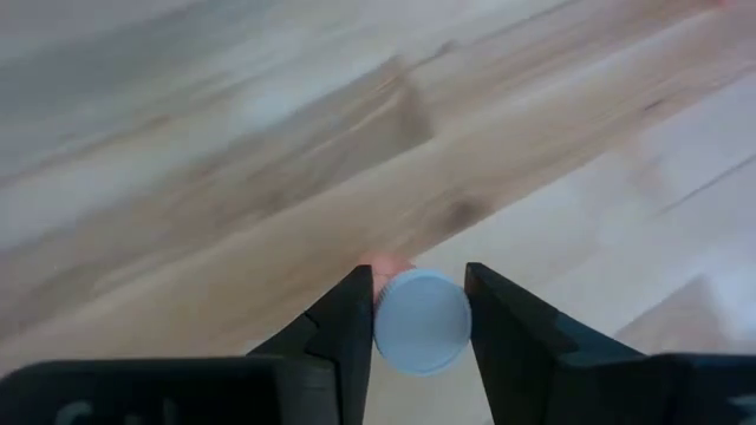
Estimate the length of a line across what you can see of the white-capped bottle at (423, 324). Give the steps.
Real size ~ 2.7 cm
Endpoints: (423, 269), (423, 376)
Size in the image = 376 - 269 = 107 px
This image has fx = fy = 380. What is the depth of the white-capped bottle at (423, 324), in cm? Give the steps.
Distance = focal length * real size / size in the image = 380 * 2.7 / 107 = 9.6 cm
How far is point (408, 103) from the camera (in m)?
0.169
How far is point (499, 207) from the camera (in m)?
0.181
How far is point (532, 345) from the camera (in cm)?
6.5
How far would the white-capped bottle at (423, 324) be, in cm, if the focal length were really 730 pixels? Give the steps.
Distance = focal length * real size / size in the image = 730 * 2.7 / 107 = 18.4 cm
